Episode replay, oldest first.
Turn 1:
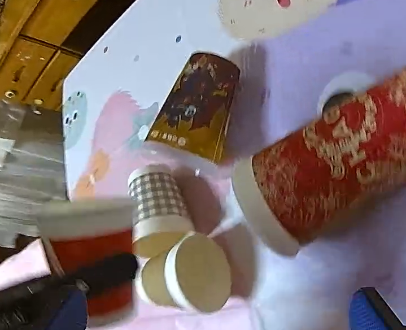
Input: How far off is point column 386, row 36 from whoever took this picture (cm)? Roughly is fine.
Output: It's about 27 centimeters away.
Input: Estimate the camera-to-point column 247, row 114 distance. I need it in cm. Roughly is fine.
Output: The camera is 36 centimeters from point column 247, row 114.
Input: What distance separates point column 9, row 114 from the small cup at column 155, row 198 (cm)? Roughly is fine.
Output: The distance is about 124 centimeters.
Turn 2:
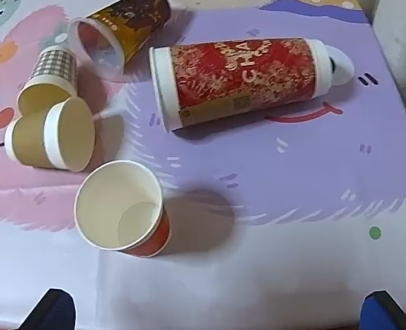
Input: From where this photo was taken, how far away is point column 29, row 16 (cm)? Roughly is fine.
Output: 53 centimeters, roughly.
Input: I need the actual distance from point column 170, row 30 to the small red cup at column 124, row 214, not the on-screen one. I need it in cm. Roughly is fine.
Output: About 26 centimeters.
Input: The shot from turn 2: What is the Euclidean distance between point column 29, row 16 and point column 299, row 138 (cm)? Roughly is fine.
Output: I'd say 51 centimeters.
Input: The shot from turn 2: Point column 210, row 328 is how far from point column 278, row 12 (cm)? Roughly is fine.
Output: Looks like 40 centimeters.
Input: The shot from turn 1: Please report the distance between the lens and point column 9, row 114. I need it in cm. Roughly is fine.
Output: That's 130 centimeters.
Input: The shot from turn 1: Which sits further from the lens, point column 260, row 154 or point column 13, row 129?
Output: The more distant is point column 13, row 129.
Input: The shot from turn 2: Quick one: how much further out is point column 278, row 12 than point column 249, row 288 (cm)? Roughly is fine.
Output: 15 centimeters behind.
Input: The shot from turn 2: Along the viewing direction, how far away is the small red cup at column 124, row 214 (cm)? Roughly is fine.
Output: 33 centimeters or so.
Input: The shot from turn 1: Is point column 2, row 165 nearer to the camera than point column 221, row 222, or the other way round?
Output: Point column 221, row 222 is the nearer one.
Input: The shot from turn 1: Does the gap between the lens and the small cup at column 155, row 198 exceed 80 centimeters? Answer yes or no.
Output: no
